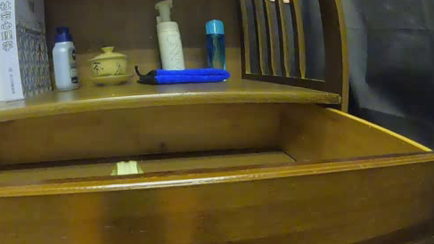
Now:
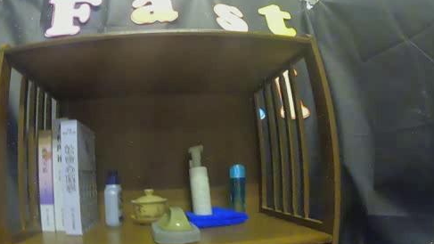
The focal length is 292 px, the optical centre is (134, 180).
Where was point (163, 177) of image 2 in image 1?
[126, 40]
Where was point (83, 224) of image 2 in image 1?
[25, 87]
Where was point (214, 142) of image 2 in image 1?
[186, 5]
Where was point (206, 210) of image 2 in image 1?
[177, 66]
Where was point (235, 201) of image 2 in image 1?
[213, 60]
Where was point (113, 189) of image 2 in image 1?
[63, 46]
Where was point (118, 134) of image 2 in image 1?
out of view
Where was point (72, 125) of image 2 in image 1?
out of view
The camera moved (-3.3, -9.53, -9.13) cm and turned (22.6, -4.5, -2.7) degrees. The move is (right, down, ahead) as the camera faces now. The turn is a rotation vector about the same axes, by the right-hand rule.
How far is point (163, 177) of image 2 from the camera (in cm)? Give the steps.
Same point in image 1: (126, 40)
Lens distortion: too large to triangulate
Depth by eye: about 74.3 cm
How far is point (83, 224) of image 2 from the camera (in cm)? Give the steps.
Same point in image 1: (25, 87)
Lens distortion: too large to triangulate
Depth by eye: about 56.2 cm
